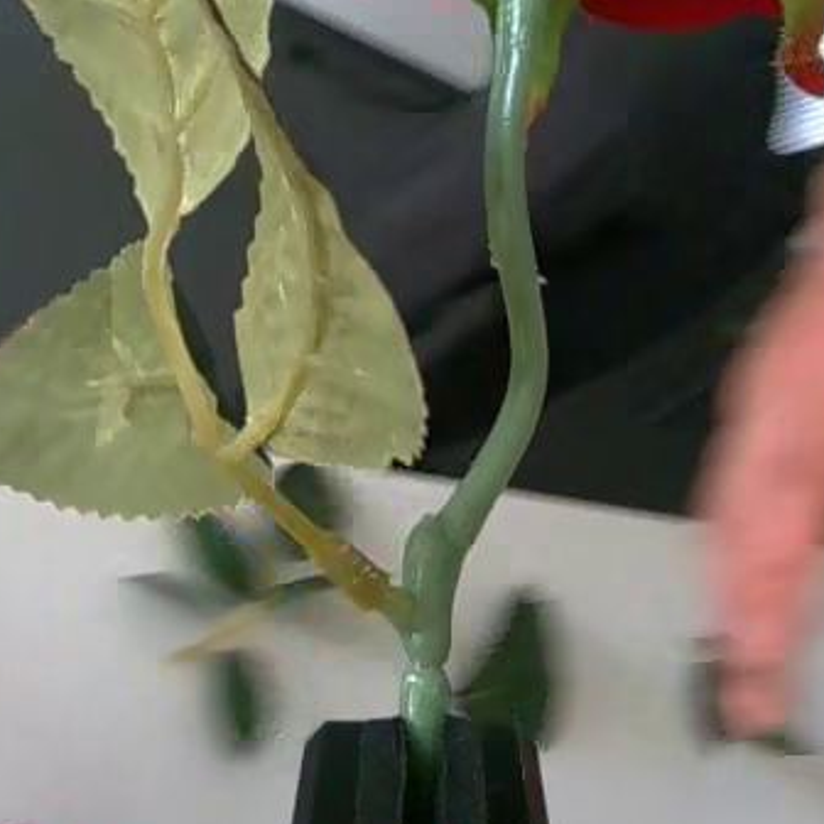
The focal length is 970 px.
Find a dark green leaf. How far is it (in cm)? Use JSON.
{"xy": [236, 692], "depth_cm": 40.5}
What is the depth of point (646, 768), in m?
0.54
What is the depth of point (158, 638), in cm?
40.9
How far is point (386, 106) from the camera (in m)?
2.19
